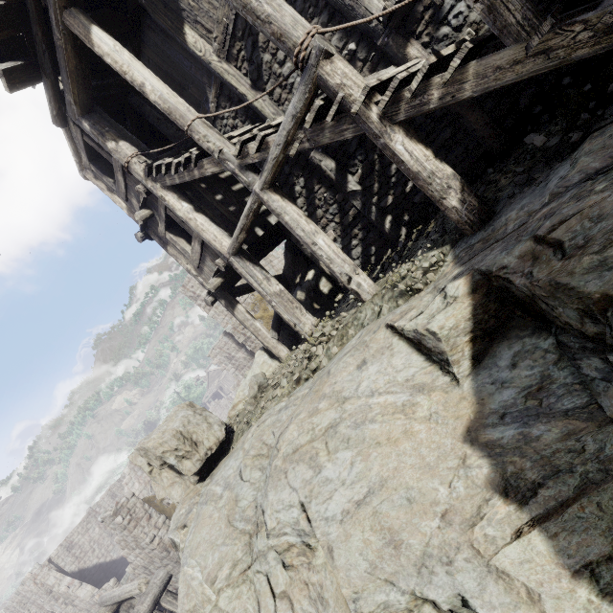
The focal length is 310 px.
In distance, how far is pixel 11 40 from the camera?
6090mm

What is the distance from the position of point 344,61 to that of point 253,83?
3927 mm

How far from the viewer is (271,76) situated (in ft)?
21.6

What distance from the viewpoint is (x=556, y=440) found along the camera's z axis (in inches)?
98.1

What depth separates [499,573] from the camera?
2.30 meters

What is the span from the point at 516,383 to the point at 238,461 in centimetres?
551

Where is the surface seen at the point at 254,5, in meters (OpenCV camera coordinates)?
(-0.66, -3.84, 3.90)

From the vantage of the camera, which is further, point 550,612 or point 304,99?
point 304,99

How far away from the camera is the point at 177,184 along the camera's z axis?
778 cm

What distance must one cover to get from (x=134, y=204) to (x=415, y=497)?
32.2 ft

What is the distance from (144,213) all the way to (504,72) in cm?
844

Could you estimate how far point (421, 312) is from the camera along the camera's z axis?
3.88 meters

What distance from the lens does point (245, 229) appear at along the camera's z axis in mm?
6684

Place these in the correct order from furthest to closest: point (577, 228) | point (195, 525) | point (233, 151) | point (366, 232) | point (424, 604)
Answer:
point (366, 232)
point (195, 525)
point (233, 151)
point (424, 604)
point (577, 228)

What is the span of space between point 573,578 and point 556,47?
4321 mm

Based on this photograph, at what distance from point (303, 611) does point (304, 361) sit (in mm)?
3663

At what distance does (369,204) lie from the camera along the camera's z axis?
23.5ft

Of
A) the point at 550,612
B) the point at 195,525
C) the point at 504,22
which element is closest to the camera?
the point at 550,612

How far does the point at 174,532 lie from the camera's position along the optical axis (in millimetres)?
6578

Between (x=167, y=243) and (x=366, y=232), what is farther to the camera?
(x=167, y=243)

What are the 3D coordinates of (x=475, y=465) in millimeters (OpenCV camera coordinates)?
(1546, 1458, 2803)

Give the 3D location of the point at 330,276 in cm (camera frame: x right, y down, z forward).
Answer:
(74, -92, 930)

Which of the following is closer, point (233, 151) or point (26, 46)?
point (233, 151)
